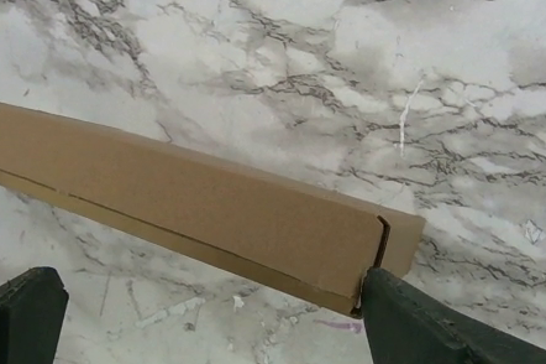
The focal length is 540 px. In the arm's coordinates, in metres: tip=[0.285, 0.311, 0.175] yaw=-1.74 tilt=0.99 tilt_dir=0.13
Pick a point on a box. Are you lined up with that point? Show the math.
Box: at (274, 229)
Where the gripper would land, going straight down: (229, 276)
Gap right in the image ≈ 0.013 m
Gap up in the image ≈ 0.013 m
Image right, in the arm's axes = (cos(yaw), sin(yaw)) = (cos(-1.74), sin(-1.74)) = (-0.168, -0.986)
Image up, in the arm's axes = (-sin(yaw), cos(yaw)) = (0.986, -0.168)
Move = gap right × image right + gap up × image up = 0.013 × (-0.168, -0.986) + 0.013 × (0.986, -0.168) = (0.011, -0.015) m
New position = tip + move = (0.285, 0.311) + (0.011, -0.015) = (0.296, 0.296) m
Length of the move = √(0.011² + (-0.015)²) = 0.019 m
Lined up (within 0.02 m)? 0.019 < 0.02, so yes
